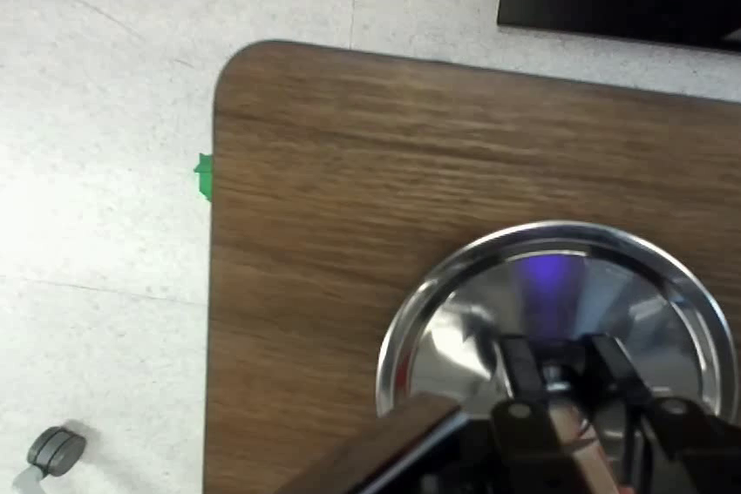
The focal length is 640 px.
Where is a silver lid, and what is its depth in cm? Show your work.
Pixel: (554, 280)
Endpoints: (395, 317), (725, 322)
Apparent span = √((725 - 395)² + (322 - 317)²) = 330 px
Real span ≈ 8.4 cm
Depth = focal length · real span / apparent span = 640 · 8.4 / 330 = 16.3 cm
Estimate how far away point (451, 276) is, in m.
0.17
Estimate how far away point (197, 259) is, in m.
0.92
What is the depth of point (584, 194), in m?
0.16
